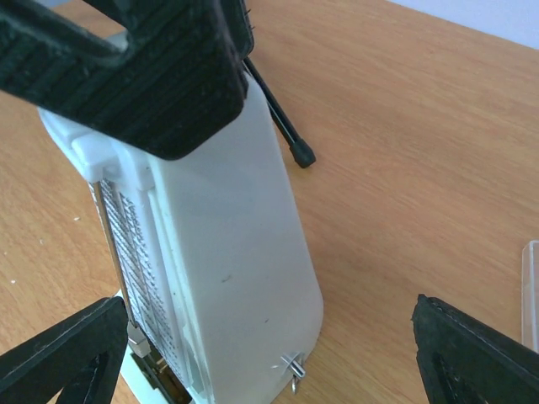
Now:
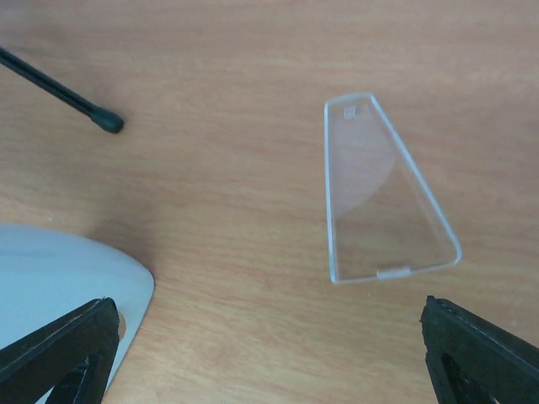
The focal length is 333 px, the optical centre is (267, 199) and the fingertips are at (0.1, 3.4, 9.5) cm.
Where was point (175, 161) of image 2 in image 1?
[358, 222]
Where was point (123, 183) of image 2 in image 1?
[300, 218]
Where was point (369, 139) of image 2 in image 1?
out of view
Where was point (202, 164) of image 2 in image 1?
[386, 238]
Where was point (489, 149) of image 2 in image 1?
out of view
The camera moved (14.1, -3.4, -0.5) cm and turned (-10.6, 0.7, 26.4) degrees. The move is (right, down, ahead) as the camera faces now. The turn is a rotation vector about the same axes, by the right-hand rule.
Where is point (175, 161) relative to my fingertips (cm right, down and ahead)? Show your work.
Same point in image 1: (358, 222)
Lens distortion: small
Corrected for the turn = (358, 222) rotated by (10.6, -0.7, -26.4) degrees = (342, 120)
Disparity in x = 342 - 175 = 167 px
Pixels from centre = 342 - 267 = 75 px
Depth = (focal length * move right - pixels from centre * move ahead) / disparity = (333 * 14.1 - 75 * (-0.5)) / 167 = (4695.3 - (-37.5)) / 167 = 4732.8 / 167 = 28.3 cm
Right of the camera = (x - centre x) * depth / focal length = (175 - 267) * 28.3 / 333 = -7.8 cm
Down from the camera = (y - centre y) * depth / focal length = (161 - 199) * 28.3 / 333 = -3.2 cm
From the fingertips = (right, down, depth) - fingertips = (-7.8, -3.2, 28.3) - (0.1, 3.4, 9.5) = (-7.9, -6.6, 18.8) cm
Between the fingers? no
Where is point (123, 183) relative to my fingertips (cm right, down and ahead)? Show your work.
Same point in image 1: (300, 218)
Lens distortion: small
Corrected for the turn = (300, 218) rotated by (10.6, -0.7, -26.4) degrees = (287, 142)
Disparity in x = 287 - 123 = 164 px
Pixels from centre = 287 - 267 = 20 px
Depth = (focal length * move right - pixels from centre * move ahead) / disparity = (333 * 14.1 - 20 * (-0.5)) / 164 = (4695.3 - (-10)) / 164 = 4705.3 / 164 = 28.7 cm
Right of the camera = (x - centre x) * depth / focal length = (123 - 267) * 28.7 / 333 = -12.4 cm
Down from the camera = (y - centre y) * depth / focal length = (183 - 199) * 28.7 / 333 = -1.4 cm
From the fingertips = (right, down, depth) - fingertips = (-12.4, -1.4, 28.7) - (0.1, 3.4, 9.5) = (-12.5, -4.8, 19.2) cm
Between the fingers? no
